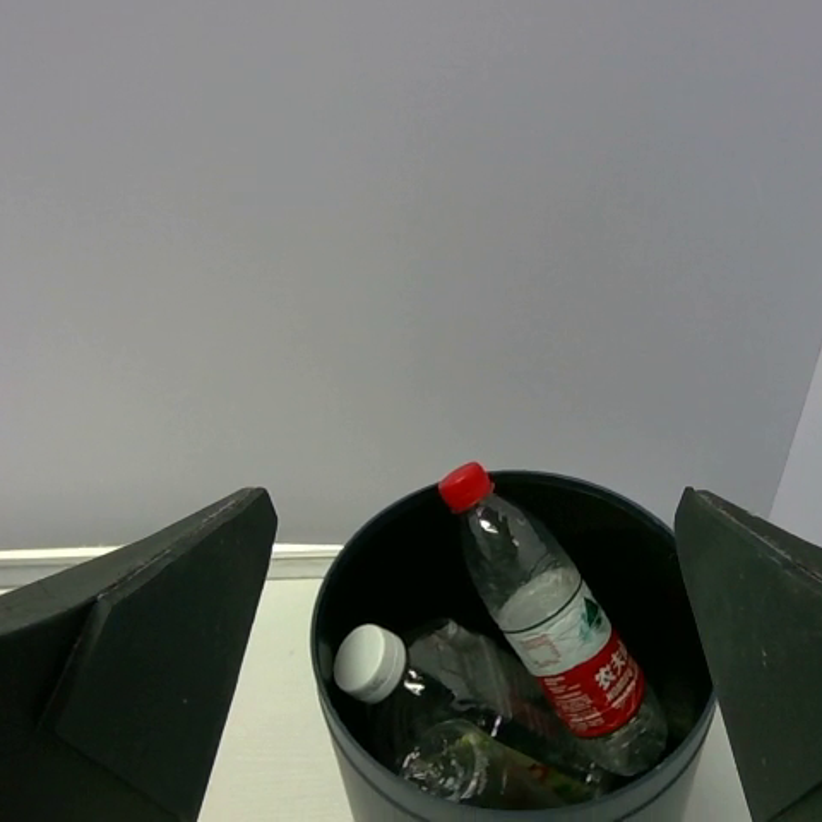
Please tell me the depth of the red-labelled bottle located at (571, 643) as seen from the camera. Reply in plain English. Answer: 405 millimetres or so.
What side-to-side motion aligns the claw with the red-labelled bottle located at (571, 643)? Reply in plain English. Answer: My estimate is 60 millimetres to the right.
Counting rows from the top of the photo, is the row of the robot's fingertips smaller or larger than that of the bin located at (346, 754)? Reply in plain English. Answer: The row number is smaller for the robot's fingertips.
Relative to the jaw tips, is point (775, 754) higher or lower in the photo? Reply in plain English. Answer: In the photo, point (775, 754) appears lower than the jaw tips.
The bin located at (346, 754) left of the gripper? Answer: yes
